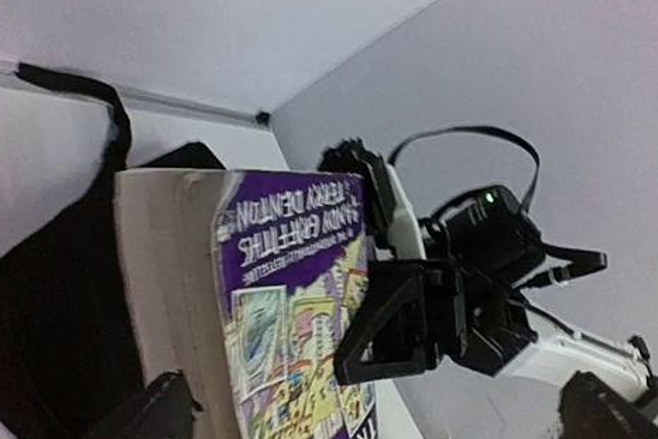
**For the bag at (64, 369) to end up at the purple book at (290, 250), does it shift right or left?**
Right.

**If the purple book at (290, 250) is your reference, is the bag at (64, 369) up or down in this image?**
Down.

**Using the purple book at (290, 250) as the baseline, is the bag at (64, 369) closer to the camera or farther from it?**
Farther.

